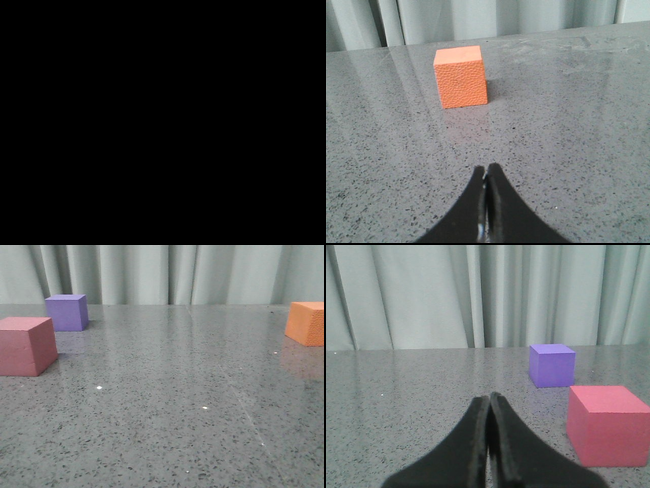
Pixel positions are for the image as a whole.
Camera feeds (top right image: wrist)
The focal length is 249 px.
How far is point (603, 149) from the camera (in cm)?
22.8
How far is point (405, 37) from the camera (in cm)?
61.7
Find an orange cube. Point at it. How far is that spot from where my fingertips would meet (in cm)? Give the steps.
Where the fingertips would meet: pixel (492, 184), depth ≈ 11.7 cm
Orange cube: pixel (461, 76), depth ≈ 29.9 cm
Ahead = object depth − fingertip depth = 29.9 − 11.7 = 18.2 cm
Right of the fingertips ≈ -3.3 cm
Down from the fingertips ≈ -7.9 cm
Straight-line distance = √(ahead² + right² + down²) = √(18.2² + (-3.3)² + (-7.9)²) = 20.1 cm
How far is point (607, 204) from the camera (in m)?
0.18
